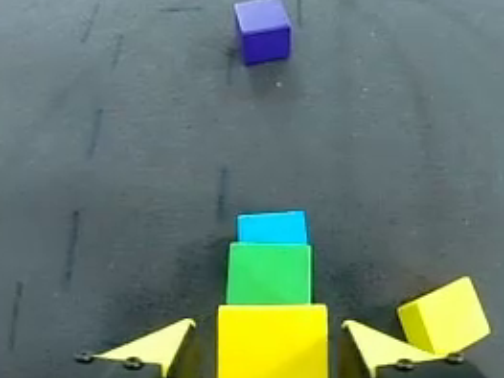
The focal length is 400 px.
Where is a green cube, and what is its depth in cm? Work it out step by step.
Pixel: (269, 275)
Opposite edges: (229, 274), (309, 274)
Span in the image = 309 - 229 = 80 px
Physical span ~ 2.9 cm
Depth = focal length * physical span / span in the image = 400 * 2.9 / 80 = 14.5 cm
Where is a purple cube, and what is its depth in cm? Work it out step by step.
Pixel: (263, 25)
Opposite edges: (238, 35), (289, 26)
Span in the image = sqrt((289 - 238)**2 + (35 - 26)**2) = 52 px
Physical span ~ 3.2 cm
Depth = focal length * physical span / span in the image = 400 * 3.2 / 52 = 24.6 cm
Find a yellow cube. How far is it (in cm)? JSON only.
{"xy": [273, 348], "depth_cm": 10.4}
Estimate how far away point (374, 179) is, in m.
0.223
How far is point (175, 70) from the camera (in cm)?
25.8
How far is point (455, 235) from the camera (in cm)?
20.8
